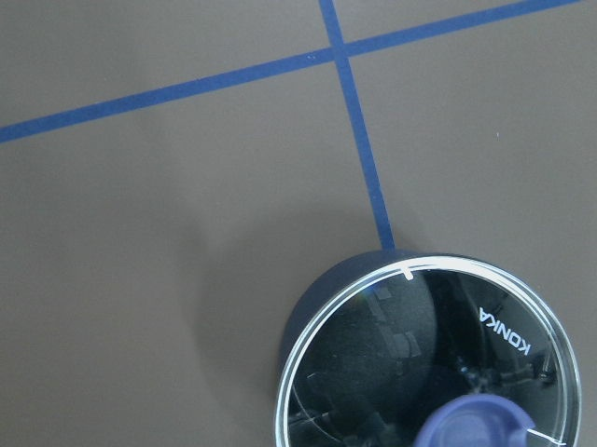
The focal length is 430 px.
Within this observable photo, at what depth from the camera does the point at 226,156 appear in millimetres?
308

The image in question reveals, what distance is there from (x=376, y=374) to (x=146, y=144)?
0.233m

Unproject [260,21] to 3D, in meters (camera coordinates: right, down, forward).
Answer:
(-0.027, -0.144, 0.306)

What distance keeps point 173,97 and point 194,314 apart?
6.06 inches

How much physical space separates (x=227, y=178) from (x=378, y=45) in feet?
0.481

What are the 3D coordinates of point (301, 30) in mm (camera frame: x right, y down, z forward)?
(2, -140, 309)

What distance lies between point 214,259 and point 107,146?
10.7cm

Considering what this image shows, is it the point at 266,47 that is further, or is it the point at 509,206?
the point at 509,206

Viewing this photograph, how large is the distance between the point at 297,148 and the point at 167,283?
0.134 metres

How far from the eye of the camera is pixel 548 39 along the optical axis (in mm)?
329

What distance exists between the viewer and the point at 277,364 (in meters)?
0.318

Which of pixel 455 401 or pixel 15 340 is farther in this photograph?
pixel 15 340

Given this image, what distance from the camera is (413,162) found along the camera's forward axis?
0.322m

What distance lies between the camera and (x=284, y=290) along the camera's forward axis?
12.45 inches

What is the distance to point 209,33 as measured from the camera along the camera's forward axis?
302 millimetres

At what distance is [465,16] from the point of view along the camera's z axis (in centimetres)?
32.1

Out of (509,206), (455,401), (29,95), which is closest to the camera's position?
(455,401)

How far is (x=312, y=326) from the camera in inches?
9.03

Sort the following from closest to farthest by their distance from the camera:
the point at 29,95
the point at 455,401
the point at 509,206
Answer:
the point at 455,401 < the point at 29,95 < the point at 509,206

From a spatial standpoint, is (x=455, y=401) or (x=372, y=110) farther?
(x=372, y=110)

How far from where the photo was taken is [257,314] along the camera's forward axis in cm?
31.5

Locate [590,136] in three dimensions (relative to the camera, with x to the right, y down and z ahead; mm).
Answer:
(228, -70, 336)

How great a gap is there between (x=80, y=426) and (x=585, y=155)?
428 mm
